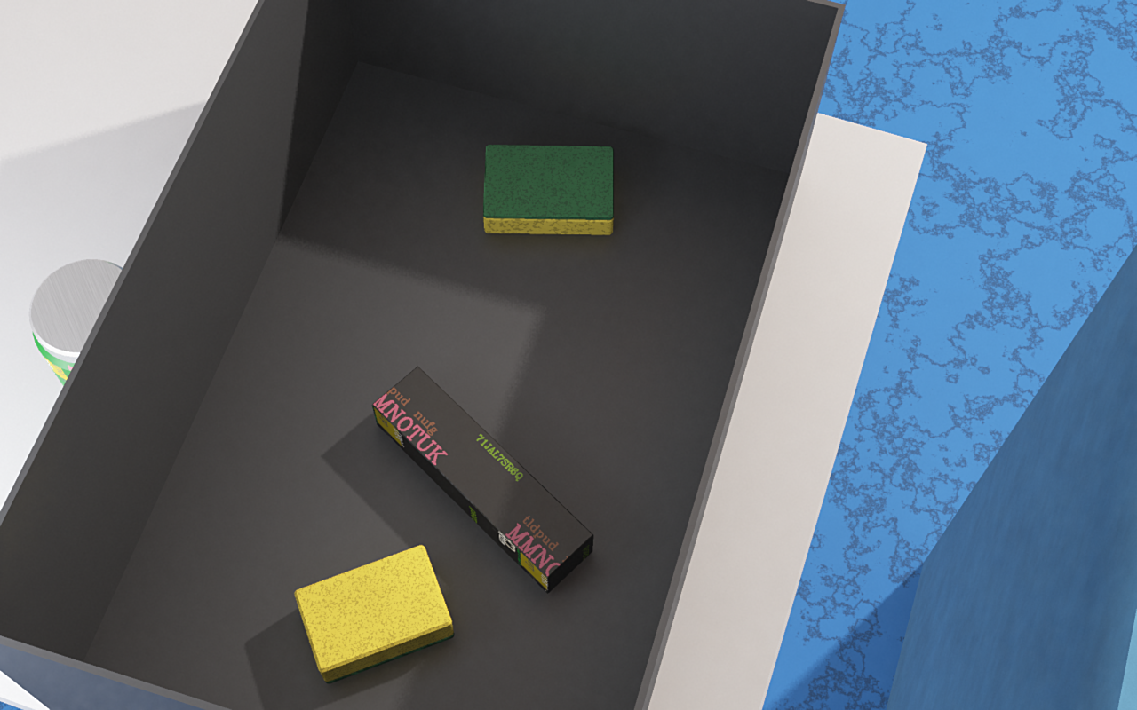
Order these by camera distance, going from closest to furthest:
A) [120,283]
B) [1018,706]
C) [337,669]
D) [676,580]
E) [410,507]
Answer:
[676,580] → [120,283] → [337,669] → [410,507] → [1018,706]

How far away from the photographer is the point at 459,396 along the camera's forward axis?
1.190 metres

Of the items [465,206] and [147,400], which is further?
[465,206]

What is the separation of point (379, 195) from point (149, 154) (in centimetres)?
20.1

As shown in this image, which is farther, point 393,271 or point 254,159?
point 393,271

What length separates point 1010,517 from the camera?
5.063ft

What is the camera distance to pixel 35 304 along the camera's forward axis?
105.8cm

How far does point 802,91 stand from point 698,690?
1.514ft

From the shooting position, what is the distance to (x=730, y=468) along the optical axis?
45.99 inches

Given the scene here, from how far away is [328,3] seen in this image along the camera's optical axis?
121.7 cm

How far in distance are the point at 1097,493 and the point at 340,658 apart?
1.945 feet

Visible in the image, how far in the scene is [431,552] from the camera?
113.4cm

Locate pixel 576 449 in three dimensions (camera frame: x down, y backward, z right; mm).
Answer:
(72, -1171, 6)

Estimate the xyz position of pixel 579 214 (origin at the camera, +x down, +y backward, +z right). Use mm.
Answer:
(-113, -1229, 9)

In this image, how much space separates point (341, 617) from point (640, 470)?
0.251 m

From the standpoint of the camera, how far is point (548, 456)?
116.8 cm

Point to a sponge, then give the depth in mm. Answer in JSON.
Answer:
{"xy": [548, 189], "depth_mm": 1240}

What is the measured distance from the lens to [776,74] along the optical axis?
3.853 feet
